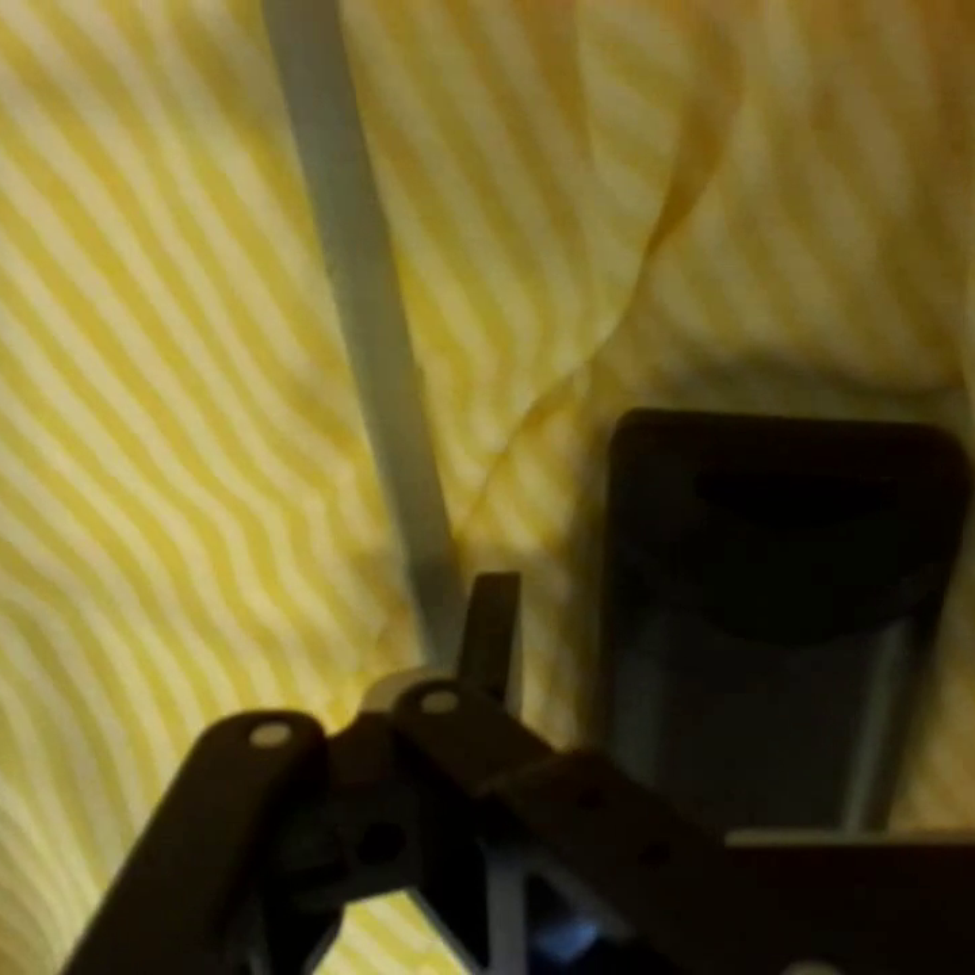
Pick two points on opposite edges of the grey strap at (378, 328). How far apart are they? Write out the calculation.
Actual size ~ 1.0 cm
Edge pixels: (343, 337), (406, 321)
Size in pixels = sqrt((406 - 343)**2 + (337 - 321)**2) = 65 px
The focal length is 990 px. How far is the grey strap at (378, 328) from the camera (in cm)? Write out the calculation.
Depth = focal length * actual size / size in pixels = 990 * 1.0 / 65 = 15.2 cm
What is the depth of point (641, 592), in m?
0.160
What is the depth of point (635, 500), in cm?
15.5
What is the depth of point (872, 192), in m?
0.138
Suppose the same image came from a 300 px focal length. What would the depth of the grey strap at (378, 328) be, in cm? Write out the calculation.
Depth = focal length * actual size / size in pixels = 300 * 1.0 / 65 = 4.6 cm
